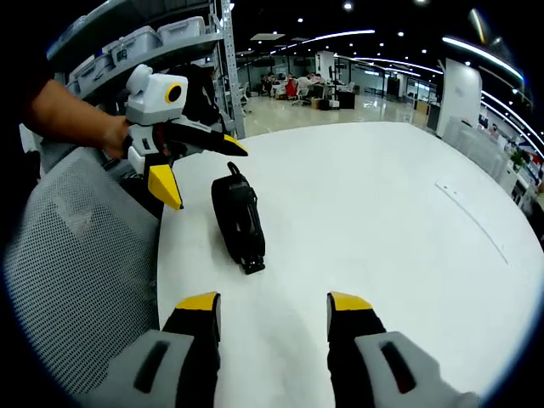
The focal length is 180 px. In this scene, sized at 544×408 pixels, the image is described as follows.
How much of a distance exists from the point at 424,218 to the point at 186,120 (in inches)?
16.82

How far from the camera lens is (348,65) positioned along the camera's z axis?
3.984m

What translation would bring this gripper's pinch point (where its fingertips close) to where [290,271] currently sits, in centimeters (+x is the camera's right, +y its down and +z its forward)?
(1.3, 0.8, 7.2)

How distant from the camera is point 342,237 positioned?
8.95 inches

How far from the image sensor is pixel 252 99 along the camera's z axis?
5121 millimetres

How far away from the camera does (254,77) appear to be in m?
4.827

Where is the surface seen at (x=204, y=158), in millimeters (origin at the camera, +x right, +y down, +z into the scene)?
(-195, -144, 455)

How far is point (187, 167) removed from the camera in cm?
42.5

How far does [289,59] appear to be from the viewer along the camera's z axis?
438.7cm

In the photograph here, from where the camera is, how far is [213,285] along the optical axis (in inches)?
7.44

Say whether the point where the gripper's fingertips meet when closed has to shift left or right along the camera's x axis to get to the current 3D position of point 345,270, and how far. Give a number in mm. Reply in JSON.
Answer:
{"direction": "right", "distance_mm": 78}

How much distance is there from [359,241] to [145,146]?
278 millimetres

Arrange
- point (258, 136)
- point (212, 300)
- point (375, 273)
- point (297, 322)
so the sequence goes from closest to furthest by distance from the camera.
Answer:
1. point (212, 300)
2. point (297, 322)
3. point (375, 273)
4. point (258, 136)

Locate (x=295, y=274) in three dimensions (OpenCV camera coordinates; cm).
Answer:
(2.3, 7.2, 19.5)

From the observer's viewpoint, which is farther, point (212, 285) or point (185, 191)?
point (185, 191)

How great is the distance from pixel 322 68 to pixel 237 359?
6239 mm

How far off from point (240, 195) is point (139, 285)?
0.192 m

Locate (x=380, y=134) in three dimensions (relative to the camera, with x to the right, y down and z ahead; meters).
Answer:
(0.389, -0.280, 0.540)

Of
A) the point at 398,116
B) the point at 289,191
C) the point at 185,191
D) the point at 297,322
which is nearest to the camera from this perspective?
the point at 297,322

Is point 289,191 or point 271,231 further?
point 289,191

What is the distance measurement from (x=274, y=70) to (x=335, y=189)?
637.4cm

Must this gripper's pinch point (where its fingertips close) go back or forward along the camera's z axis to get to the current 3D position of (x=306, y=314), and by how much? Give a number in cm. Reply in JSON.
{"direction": "forward", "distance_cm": 3.3}

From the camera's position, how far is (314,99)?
146.03 inches

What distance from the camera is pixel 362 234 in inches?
8.99

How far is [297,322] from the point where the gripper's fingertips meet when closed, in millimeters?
60

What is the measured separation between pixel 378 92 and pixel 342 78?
136.1cm
